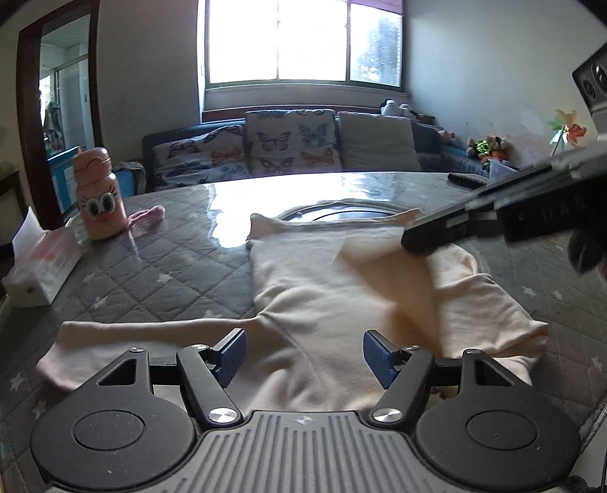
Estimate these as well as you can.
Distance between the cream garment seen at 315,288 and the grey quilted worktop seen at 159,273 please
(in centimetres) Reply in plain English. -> My estimate is 19.2 cm.
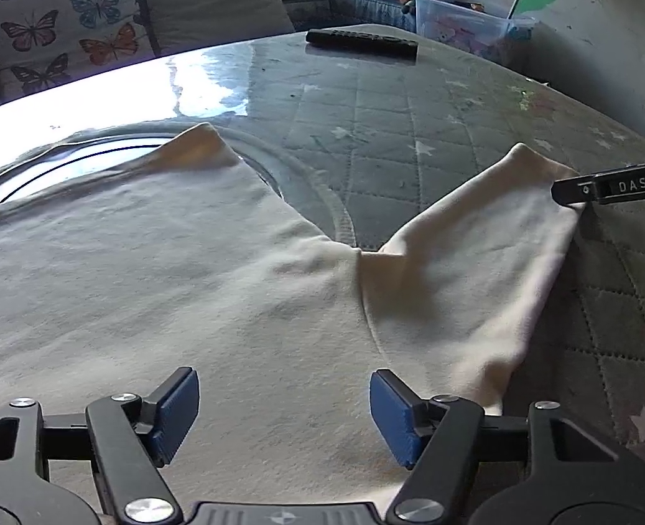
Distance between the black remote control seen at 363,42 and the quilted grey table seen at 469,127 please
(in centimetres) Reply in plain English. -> My estimate is 27.9 cm.
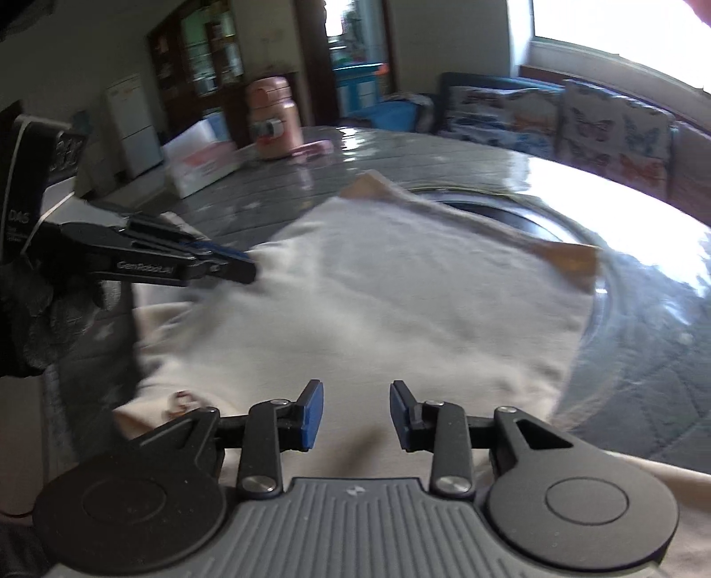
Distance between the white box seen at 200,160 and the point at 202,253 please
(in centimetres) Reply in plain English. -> My estimate is 37.7 cm.
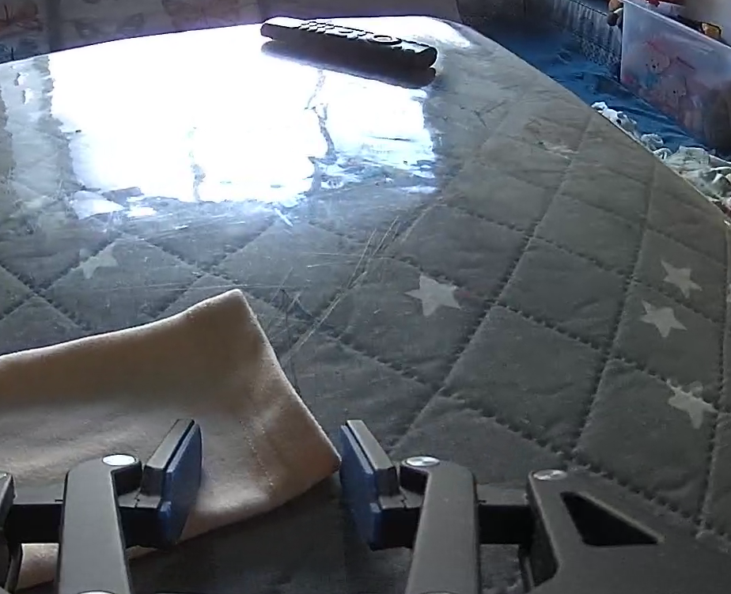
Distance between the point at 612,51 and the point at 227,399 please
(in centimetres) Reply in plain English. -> My estimate is 164.5 cm.
